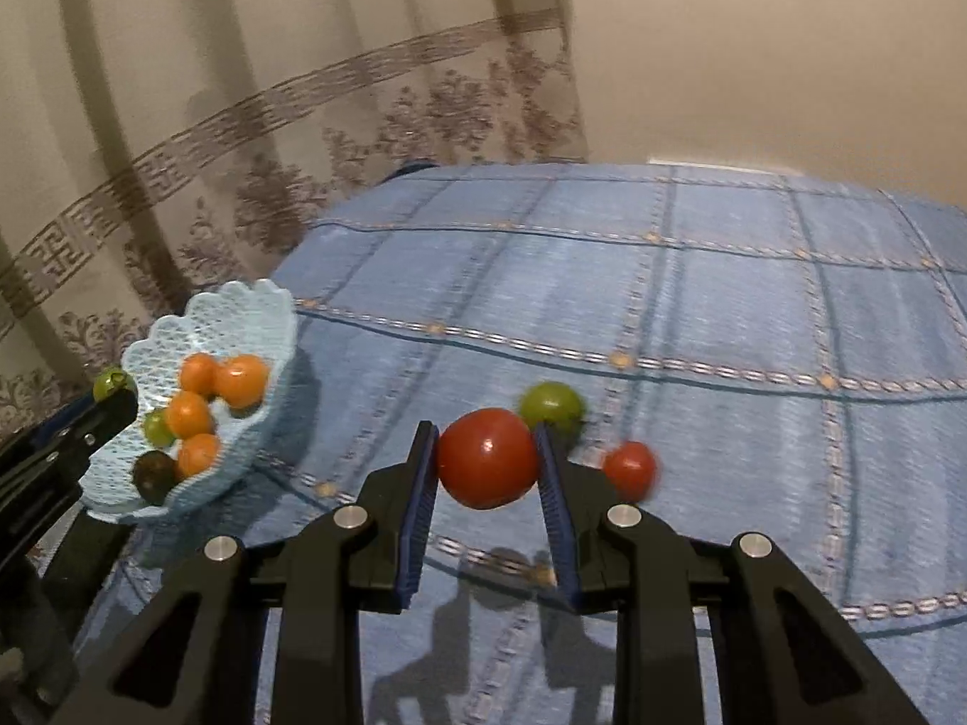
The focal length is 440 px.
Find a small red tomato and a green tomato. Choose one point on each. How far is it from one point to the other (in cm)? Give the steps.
Small red tomato: pixel (489, 457), depth ≈ 10.4 cm
Green tomato: pixel (157, 431), depth ≈ 25.4 cm
Difference in the image plane ≈ 25.4 cm
Depth difference = 25.4 - 10.4 = 15.0 cm
Straight-line distance = √(difference in the image plane² + depth difference²) = √(25.4² + 15.0²) = 29.5 cm
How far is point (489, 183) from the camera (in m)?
0.47
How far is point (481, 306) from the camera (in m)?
0.31
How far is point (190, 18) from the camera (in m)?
0.30
